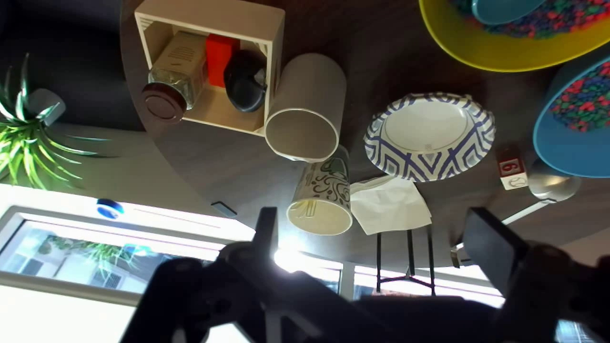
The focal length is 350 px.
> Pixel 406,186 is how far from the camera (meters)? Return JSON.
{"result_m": 0.556}
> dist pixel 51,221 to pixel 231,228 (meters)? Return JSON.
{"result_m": 0.708}
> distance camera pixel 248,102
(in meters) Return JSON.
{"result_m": 0.377}
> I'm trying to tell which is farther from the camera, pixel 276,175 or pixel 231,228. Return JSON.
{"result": "pixel 231,228"}
